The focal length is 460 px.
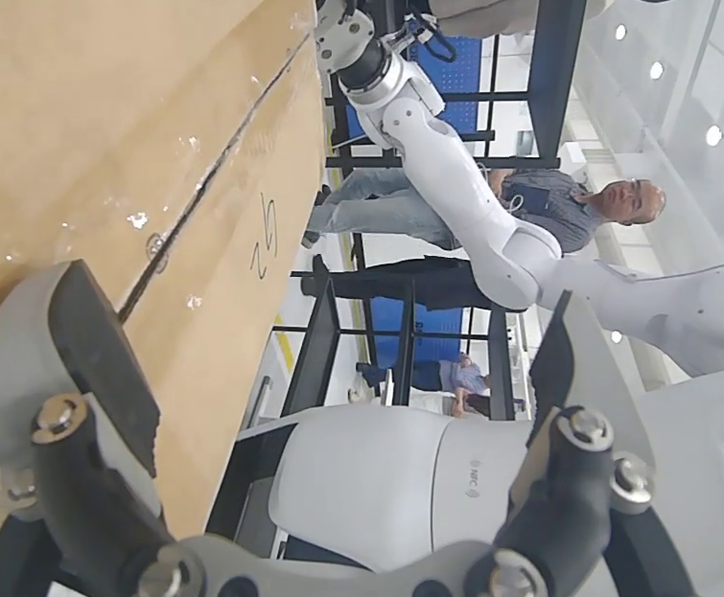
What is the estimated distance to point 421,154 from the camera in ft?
1.92

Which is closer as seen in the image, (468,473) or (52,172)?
(52,172)

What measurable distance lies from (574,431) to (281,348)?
7.464 feet

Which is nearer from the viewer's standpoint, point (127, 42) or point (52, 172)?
point (52, 172)

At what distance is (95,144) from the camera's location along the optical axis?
11.0 centimetres

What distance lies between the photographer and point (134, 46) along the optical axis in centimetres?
12.3

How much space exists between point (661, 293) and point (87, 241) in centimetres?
66.4

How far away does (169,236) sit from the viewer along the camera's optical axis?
0.15 meters

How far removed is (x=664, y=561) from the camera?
0.235ft

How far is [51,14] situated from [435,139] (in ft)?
1.73

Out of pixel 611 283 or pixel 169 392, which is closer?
pixel 169 392

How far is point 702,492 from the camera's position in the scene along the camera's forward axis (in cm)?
37.7

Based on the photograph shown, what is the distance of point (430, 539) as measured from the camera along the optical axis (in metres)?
0.46

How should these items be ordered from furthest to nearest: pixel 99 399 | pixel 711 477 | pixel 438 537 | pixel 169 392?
1. pixel 438 537
2. pixel 711 477
3. pixel 169 392
4. pixel 99 399

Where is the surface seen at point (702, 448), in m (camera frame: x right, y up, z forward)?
(0.290, -0.128, 0.398)

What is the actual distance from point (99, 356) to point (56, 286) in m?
0.02

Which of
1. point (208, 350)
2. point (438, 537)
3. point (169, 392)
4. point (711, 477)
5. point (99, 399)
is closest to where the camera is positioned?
point (99, 399)

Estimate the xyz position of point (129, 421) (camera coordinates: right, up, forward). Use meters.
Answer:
(-0.046, -0.024, 0.088)

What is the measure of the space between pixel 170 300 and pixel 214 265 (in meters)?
0.04

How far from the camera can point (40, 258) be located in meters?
0.09

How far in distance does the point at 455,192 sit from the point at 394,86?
0.16 m

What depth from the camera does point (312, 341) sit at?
1685 millimetres

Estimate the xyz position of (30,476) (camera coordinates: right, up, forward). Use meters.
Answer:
(-0.055, -0.030, 0.073)
